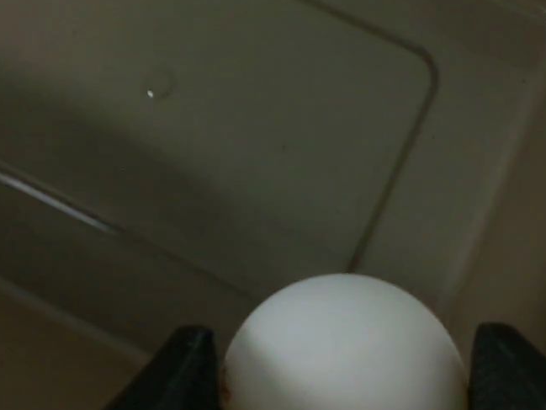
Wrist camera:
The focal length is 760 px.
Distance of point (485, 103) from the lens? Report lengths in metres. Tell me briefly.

The depth of point (485, 103) is 0.265 metres.

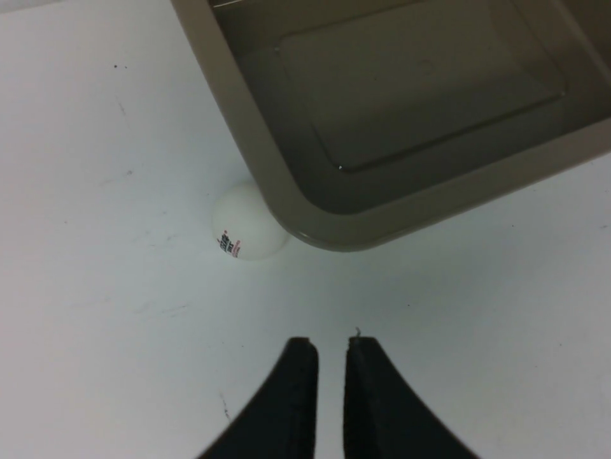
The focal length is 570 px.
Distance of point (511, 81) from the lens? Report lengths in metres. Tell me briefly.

The depth of point (511, 81) is 0.376 metres.

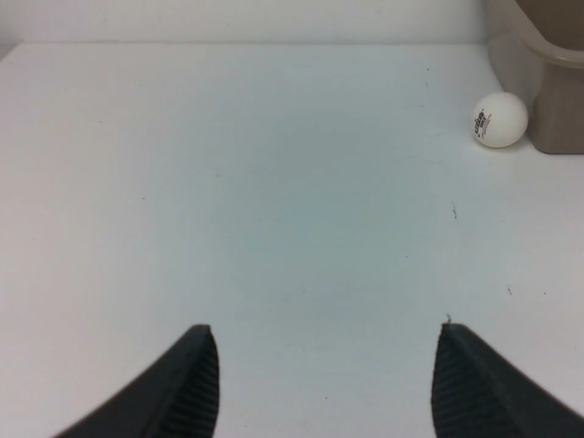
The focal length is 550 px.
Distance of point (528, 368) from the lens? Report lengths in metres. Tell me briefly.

The depth of point (528, 368) is 0.265 metres.

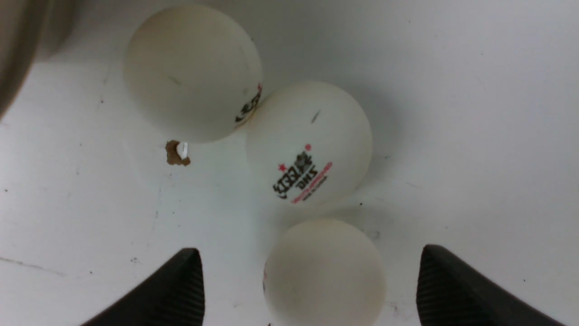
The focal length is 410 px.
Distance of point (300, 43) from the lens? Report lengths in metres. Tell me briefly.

The depth of point (300, 43) is 0.152 metres.

